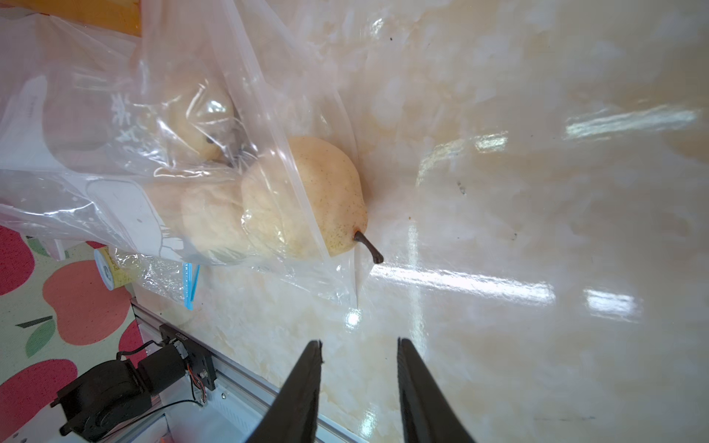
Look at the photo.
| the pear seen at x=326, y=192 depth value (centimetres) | 13 |
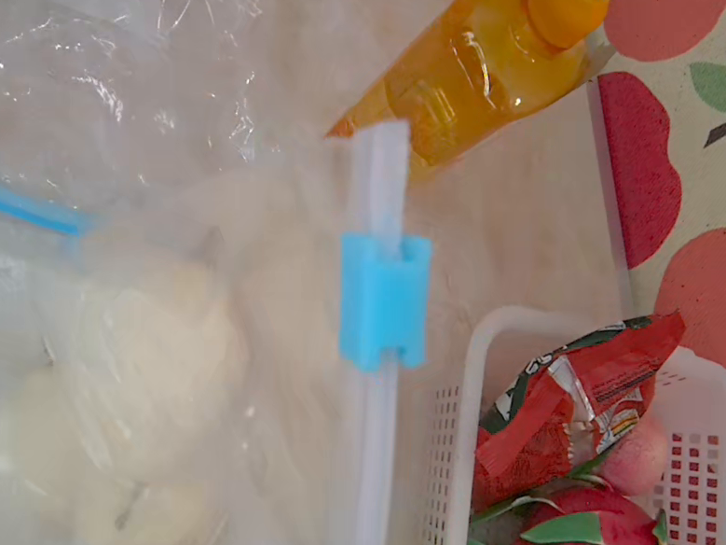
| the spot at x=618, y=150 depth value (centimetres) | 65 |
